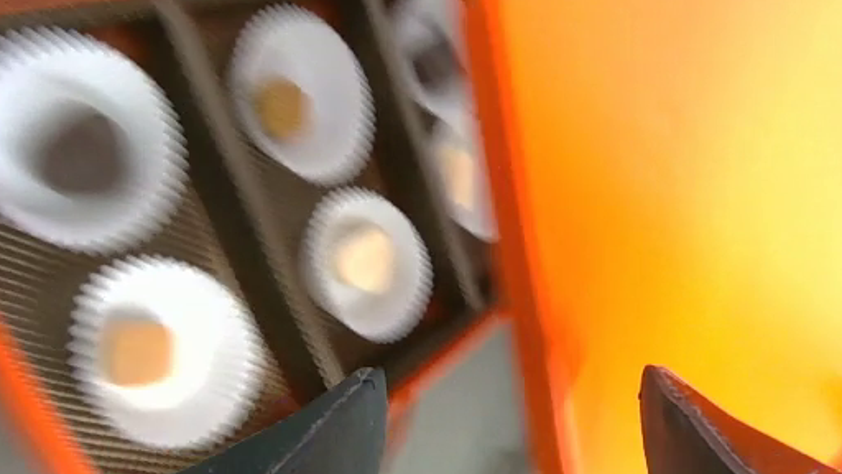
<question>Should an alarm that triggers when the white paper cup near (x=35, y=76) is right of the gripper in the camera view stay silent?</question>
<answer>Yes.</answer>
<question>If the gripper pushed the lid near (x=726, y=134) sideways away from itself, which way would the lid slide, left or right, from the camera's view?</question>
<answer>Right.</answer>
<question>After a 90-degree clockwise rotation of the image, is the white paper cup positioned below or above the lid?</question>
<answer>Above.</answer>
